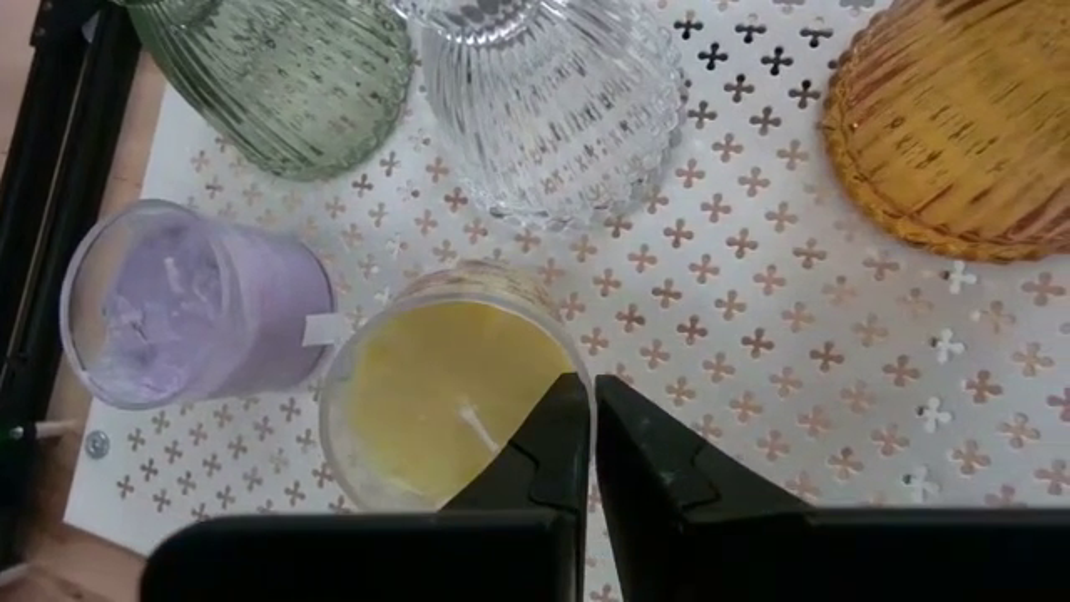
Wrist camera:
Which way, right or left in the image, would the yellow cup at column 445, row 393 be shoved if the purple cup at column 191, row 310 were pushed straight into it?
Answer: Right.
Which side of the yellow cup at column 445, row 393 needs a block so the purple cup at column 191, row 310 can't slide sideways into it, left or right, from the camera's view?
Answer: Left.
